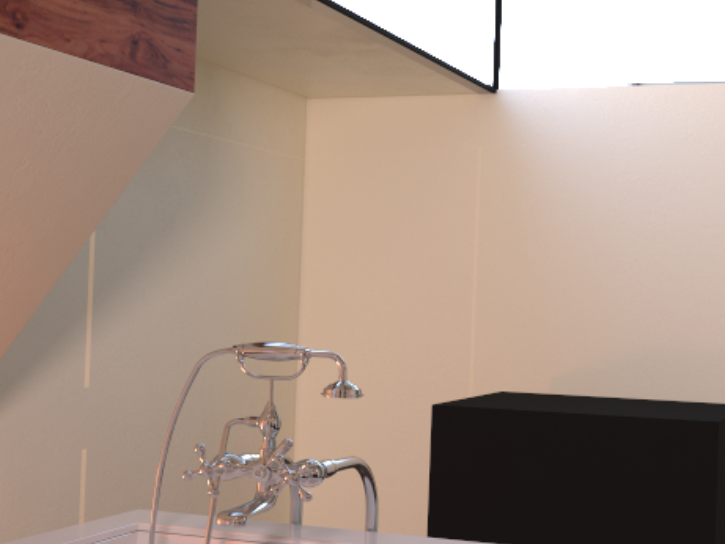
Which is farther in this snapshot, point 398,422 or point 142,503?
point 398,422

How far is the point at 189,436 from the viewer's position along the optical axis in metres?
4.87

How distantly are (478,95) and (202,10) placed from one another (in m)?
1.72

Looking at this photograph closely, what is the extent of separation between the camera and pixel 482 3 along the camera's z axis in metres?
5.42

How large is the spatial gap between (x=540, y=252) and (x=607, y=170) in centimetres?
40

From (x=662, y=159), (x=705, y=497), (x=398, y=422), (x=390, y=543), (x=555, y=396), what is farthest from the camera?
(x=398, y=422)

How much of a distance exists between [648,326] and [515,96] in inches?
40.5

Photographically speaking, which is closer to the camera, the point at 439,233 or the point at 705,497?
the point at 705,497

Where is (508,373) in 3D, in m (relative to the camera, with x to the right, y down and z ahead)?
(0.57, 0.39, 5.39)

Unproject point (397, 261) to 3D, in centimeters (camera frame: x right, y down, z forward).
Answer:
(14, -4, 557)

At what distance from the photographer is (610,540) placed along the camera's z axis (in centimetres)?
413

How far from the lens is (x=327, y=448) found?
566 cm

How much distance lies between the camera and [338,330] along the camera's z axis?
5650 mm

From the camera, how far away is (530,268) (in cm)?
537

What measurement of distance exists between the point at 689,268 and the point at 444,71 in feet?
3.83

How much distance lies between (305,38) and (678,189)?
5.28 ft

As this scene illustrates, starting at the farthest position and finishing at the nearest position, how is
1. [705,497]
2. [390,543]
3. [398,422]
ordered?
[398,422] > [705,497] > [390,543]

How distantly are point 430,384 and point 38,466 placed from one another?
1.91 m

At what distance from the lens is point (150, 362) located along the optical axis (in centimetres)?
460

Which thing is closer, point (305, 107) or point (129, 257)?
point (129, 257)

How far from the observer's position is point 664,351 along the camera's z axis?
5.18 m

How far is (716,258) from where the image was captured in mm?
5115

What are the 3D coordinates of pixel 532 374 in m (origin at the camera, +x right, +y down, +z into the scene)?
(0.65, 0.40, 5.36)
